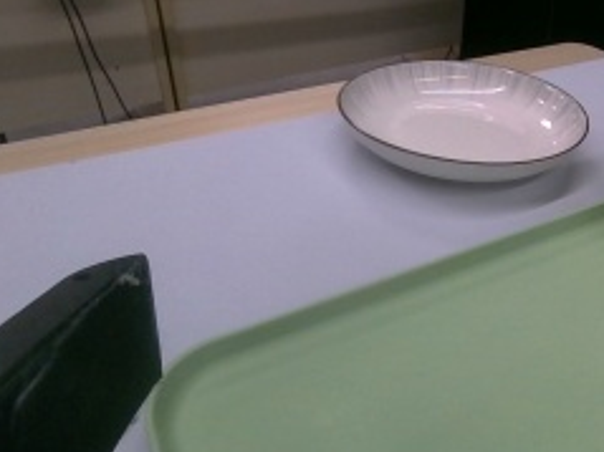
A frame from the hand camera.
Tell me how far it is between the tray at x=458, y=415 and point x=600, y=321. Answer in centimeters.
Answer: 9.5 centimeters
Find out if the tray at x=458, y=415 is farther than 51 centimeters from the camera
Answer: Nope
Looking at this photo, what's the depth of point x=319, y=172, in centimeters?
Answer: 38.0 centimeters
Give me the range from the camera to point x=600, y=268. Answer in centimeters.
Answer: 28.2 centimeters
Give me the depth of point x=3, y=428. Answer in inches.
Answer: 2.3 inches
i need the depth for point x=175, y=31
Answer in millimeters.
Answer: 1511 millimeters
